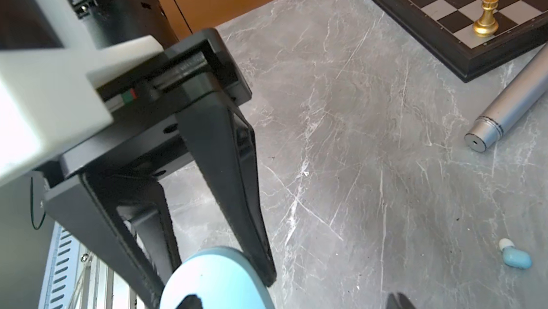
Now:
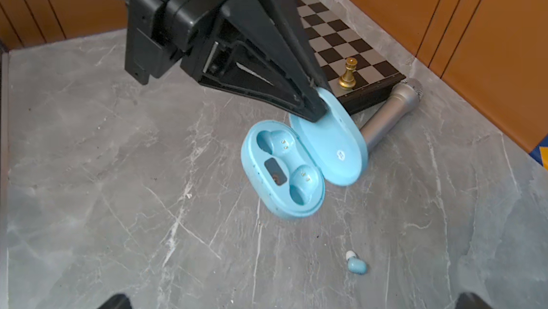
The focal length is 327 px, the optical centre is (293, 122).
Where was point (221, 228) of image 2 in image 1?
[342, 207]
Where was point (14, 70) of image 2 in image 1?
hidden
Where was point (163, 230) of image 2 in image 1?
[283, 209]
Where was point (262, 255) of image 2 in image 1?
[388, 238]
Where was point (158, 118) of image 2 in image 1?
[272, 97]
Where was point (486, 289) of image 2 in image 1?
out of view
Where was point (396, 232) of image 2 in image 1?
out of view
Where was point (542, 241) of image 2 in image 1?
out of view
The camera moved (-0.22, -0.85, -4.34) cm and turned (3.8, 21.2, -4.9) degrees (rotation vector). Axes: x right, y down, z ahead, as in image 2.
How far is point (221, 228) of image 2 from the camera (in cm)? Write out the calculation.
Match in image 1: (342, 207)
Lens distortion: small, but non-square pixels can throw off triangulation
Estimated depth ≈ 40.1 cm
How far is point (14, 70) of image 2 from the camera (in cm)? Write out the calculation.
Match in image 1: hidden, so can't triangulate
Estimated depth ≈ 54.5 cm
